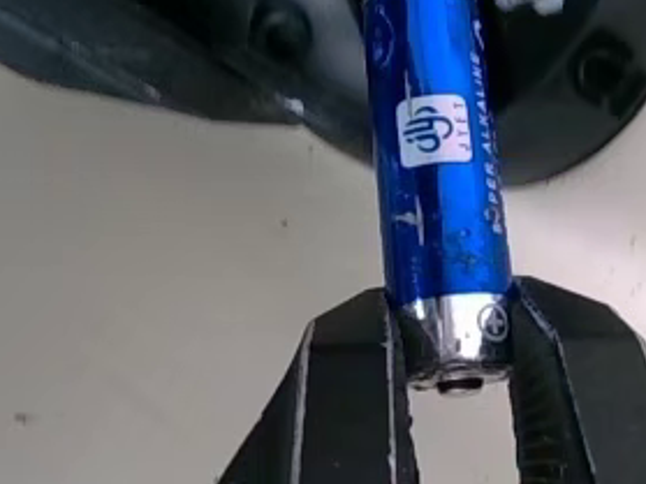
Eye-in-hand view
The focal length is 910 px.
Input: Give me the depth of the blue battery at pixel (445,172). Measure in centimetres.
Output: ~9.8 cm
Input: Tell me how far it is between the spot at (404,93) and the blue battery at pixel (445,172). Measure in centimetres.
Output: ~1.1 cm
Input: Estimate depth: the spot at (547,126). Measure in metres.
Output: ~0.115 m
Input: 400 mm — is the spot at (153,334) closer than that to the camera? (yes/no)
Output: yes
